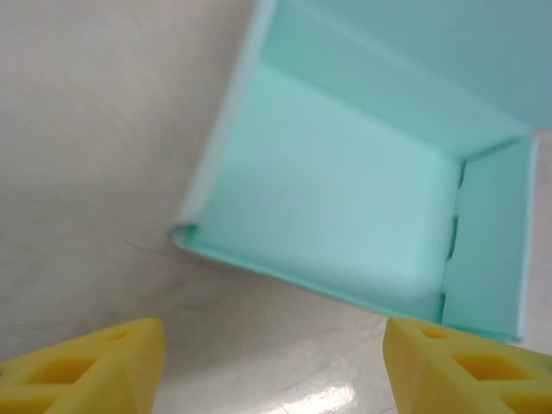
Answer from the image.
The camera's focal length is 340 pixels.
Which of the spot at x=391, y=218 and the spot at x=417, y=397 is the camera farther from?

the spot at x=391, y=218

How far away does the spot at x=306, y=321 sit from the point where this was shot?

0.156 metres

Work out whether the spot at x=118, y=337 or the spot at x=329, y=398 is the more distant one.

the spot at x=329, y=398

What's the distance to the spot at x=249, y=182 from the camera position?

0.159 metres

Give me the depth of the spot at x=16, y=47.

0.137 metres

